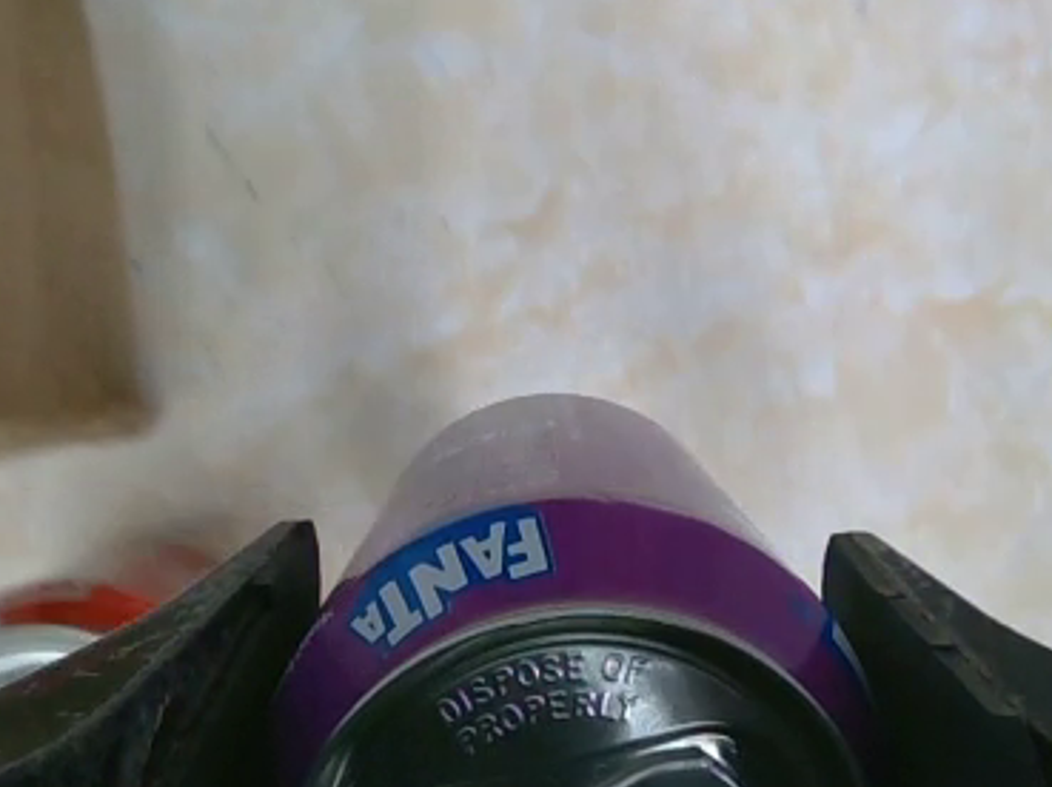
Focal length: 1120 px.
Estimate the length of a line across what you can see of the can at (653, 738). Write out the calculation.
Actual size ≈ 5.8 cm
Edges: (275, 738), (870, 738)
Size in the image = 870 - 275 = 595 px
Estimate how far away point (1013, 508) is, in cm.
36.5
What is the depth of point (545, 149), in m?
0.335
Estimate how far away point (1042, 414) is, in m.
0.368
